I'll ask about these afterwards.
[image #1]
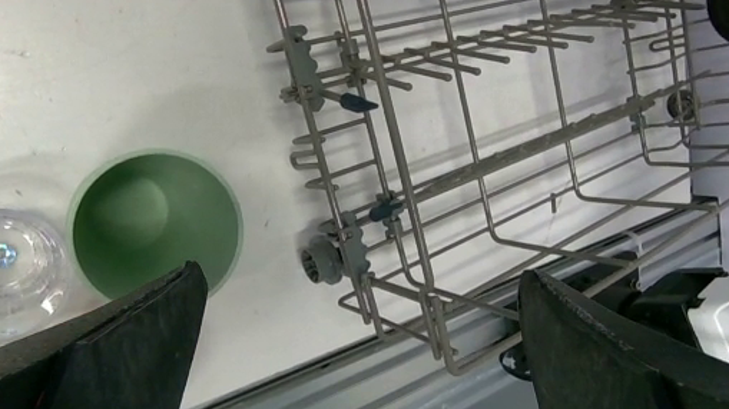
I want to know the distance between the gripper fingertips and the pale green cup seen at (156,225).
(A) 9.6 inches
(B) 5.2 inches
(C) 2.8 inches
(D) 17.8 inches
A
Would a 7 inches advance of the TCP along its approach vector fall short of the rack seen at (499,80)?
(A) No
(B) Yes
B
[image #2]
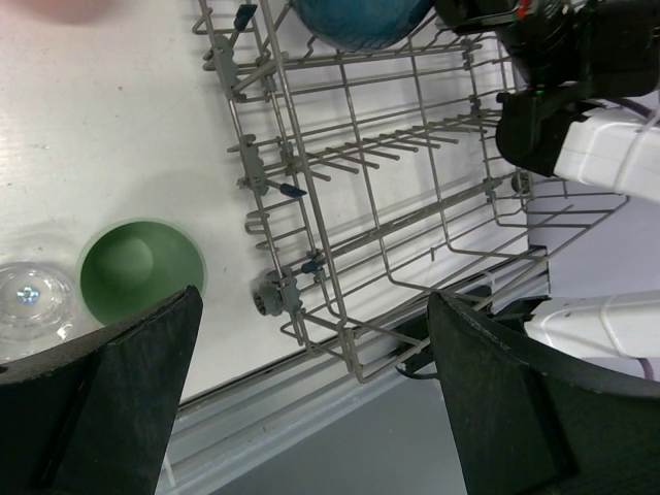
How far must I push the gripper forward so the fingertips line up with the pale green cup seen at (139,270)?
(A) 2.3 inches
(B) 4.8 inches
B
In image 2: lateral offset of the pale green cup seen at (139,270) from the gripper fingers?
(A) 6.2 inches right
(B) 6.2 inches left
B
